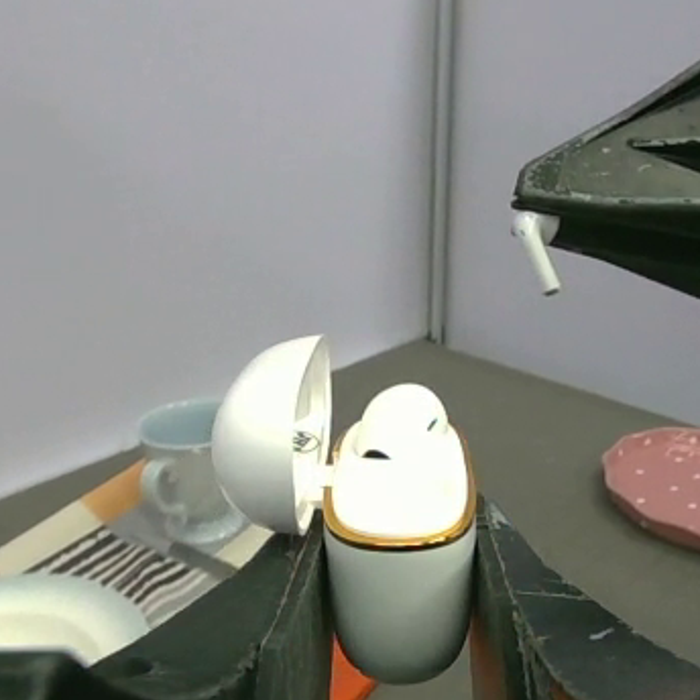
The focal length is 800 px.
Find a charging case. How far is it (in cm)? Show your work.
Location: (401, 511)
Opposite edges: (260, 354), (467, 631)
Span in the image = √((467 − 260)² + (631 − 354)²) = 346 px
Real span ≈ 5.1 cm
Distance from the camera = focal length × real span ÷ span in the image = 800 × 5.1 ÷ 346 = 11.8 cm
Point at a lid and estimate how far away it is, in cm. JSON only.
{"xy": [275, 414], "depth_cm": 11.0}
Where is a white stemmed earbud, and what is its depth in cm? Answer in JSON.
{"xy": [534, 226], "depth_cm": 24.0}
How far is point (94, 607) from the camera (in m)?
0.513
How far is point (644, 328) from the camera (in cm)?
92.3
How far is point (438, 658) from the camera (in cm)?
11.5
